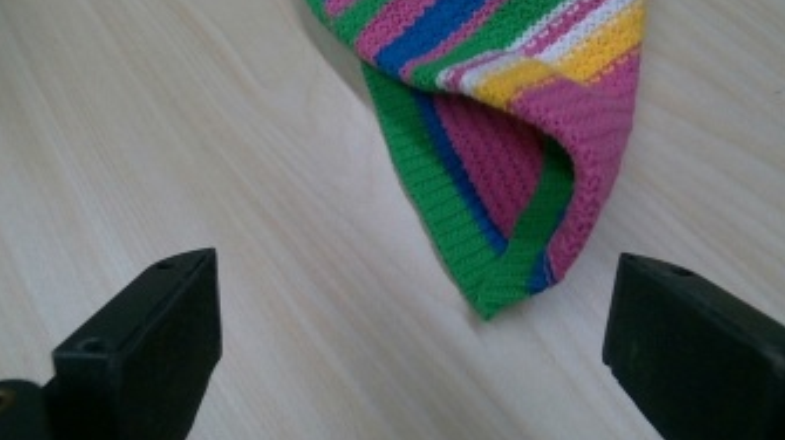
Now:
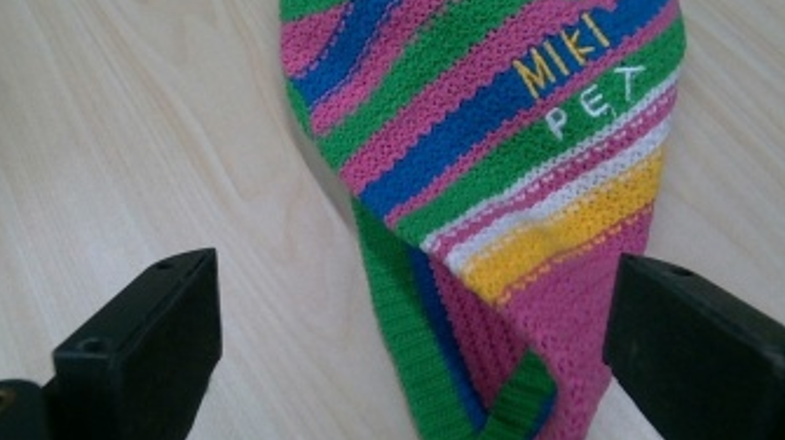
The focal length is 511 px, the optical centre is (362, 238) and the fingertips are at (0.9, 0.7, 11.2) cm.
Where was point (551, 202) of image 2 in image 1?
[548, 54]
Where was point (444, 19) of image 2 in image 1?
out of view
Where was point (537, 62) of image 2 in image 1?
out of view
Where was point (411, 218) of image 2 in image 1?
[423, 67]
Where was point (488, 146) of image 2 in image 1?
[487, 12]
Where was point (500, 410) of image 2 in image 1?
[520, 231]
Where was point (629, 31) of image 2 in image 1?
out of view
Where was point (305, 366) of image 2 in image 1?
[333, 220]
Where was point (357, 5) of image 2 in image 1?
out of view
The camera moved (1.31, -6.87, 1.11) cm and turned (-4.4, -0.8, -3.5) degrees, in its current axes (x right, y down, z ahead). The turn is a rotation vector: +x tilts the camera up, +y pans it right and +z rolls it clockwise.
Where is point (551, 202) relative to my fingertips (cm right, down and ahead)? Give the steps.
Same point in image 1: (548, 54)
Lens distortion: small
With the camera's turn undone = (548, 54) rotated by (4.4, 0.8, 3.5) degrees = (575, 20)
Shift in y = 20 - 202 = -182 px
Pixels from centre = 20 - 238 = -218 px
Depth = (focal length * move down - pixels from centre * move ahead) / shift = (511 * (-6.87) - (-218) * 1.11) / (-182) = (-3510.57 - (-241.98)) / (-182) = -3268.59 / (-182) = 18.0 cm
Right of the camera = (x - centre x) * depth / focal length = (551 - 362) * 18.0 / 511 = 6.7 cm
Down from the camera = (y - centre y) * depth / focal length = (202 - 238) * 18.0 / 511 = -1.3 cm
From the fingertips = (right, down, depth) - fingertips = (6.7, -1.3, 18.0) - (0.9, 0.7, 11.2) = (5.8, -2.0, 6.8) cm
If I closed now, would that point be between the fingertips? no
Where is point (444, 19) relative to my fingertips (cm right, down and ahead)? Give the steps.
Same point in image 1: out of view, so can't triangulate
Depth: about 17.3 cm
Right of the camera = (x - centre x) * depth / focal length = (444 - 362) * 17.3 / 511 = 2.8 cm
Down from the camera = (y - centre y) * depth / focal length = (19 - 238) * 17.3 / 511 = -7.4 cm
From the fingertips = (right, down, depth) - fingertips = (2.8, -7.4, 17.3) - (0.9, 0.7, 11.2) = (1.9, -8.1, 6.1) cm
If I closed now, would that point be between the fingertips? no
